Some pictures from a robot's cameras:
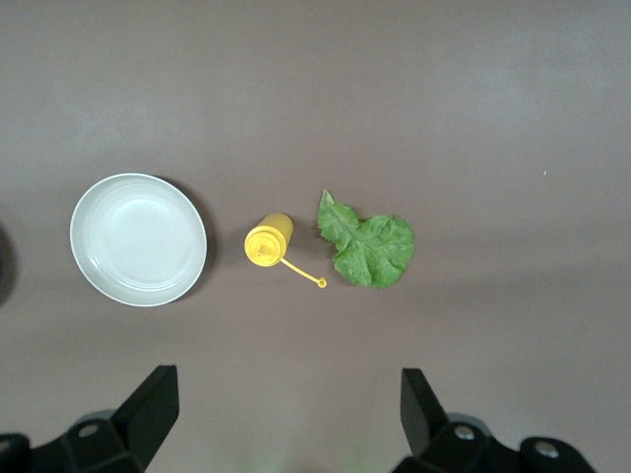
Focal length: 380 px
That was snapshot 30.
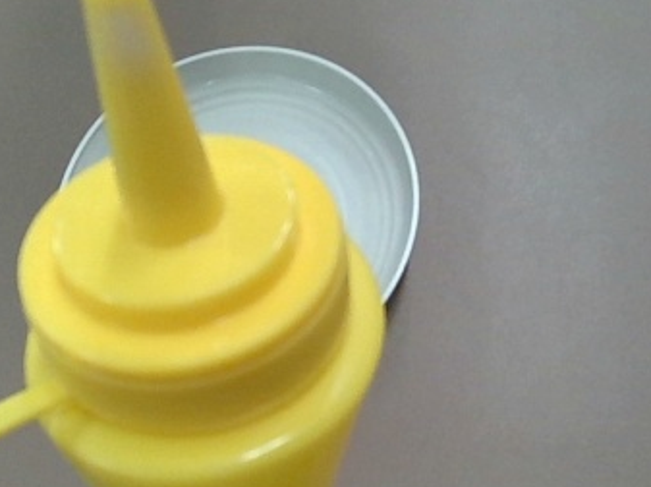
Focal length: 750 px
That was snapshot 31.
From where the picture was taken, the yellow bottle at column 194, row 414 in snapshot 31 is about 82mm away.
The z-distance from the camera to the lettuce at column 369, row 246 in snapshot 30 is 559mm.
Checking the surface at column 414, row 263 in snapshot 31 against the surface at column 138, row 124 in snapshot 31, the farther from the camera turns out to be the surface at column 414, row 263 in snapshot 31.
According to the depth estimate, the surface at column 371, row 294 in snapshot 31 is 95mm from the camera.
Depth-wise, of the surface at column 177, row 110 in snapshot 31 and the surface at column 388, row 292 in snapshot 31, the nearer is the surface at column 177, row 110 in snapshot 31.
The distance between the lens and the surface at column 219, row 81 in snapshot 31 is 438mm.
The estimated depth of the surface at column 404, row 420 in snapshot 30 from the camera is 141mm.
